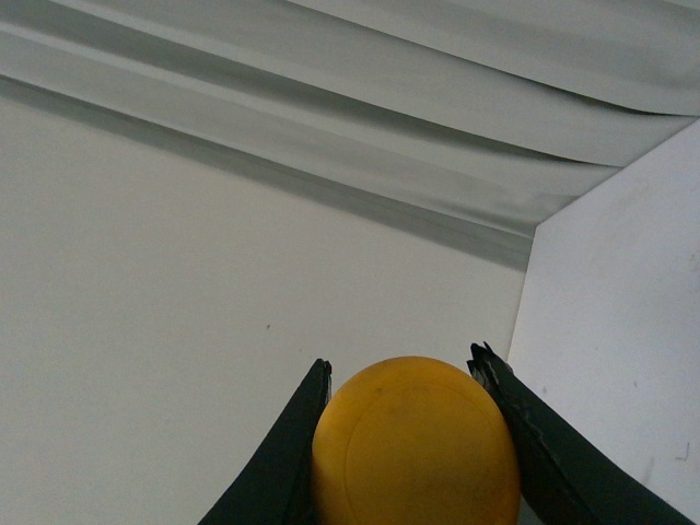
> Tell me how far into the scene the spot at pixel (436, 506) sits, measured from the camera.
approximately 6.9 centimetres
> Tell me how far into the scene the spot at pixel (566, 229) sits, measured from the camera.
approximately 69.6 centimetres
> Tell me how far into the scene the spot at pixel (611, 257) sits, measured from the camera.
approximately 55.6 centimetres
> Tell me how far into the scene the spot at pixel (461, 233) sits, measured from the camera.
approximately 79.6 centimetres
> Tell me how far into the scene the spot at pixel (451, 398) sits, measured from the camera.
approximately 7.6 centimetres
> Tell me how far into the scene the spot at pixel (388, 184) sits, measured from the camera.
approximately 74.2 centimetres
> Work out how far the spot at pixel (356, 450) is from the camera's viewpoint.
approximately 7.0 centimetres
